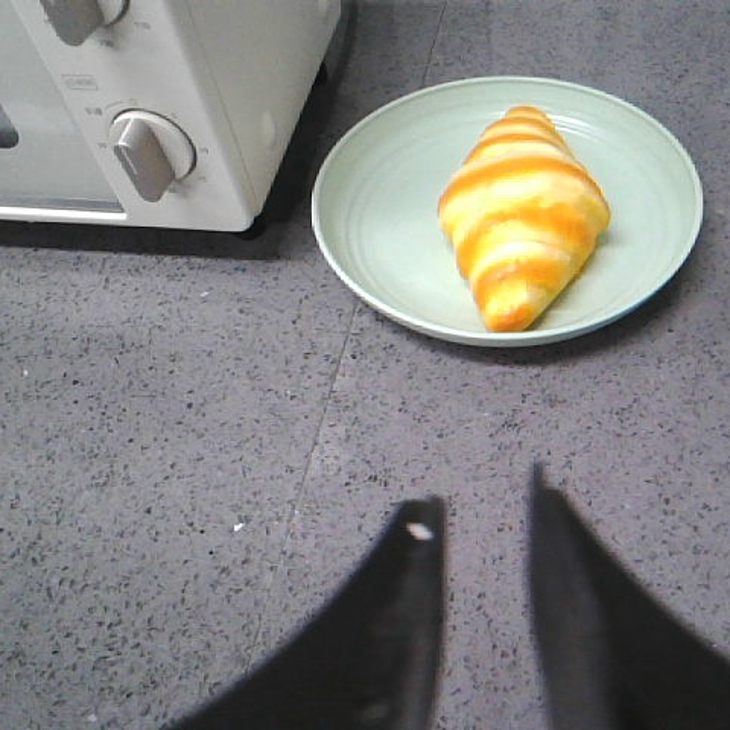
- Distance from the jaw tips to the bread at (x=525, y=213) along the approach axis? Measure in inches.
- About 9.7 inches along the axis.
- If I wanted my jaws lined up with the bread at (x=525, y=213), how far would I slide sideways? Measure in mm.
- I'd say 21 millimeters to the right.
